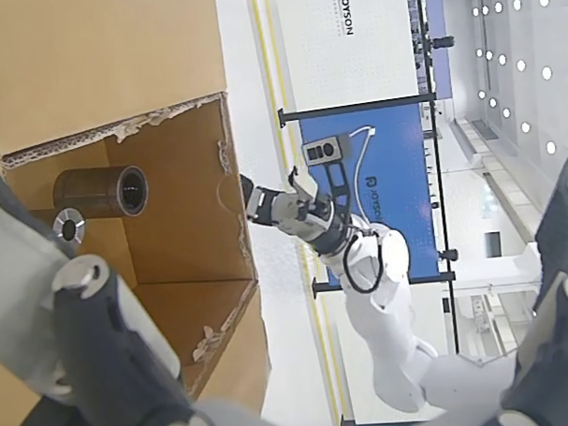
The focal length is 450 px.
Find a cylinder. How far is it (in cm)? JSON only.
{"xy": [110, 191], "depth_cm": 41.7}
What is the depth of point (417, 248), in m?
3.542
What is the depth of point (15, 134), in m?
0.197
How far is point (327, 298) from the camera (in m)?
3.698
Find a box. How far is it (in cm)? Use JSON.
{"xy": [98, 47], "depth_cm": 25.7}
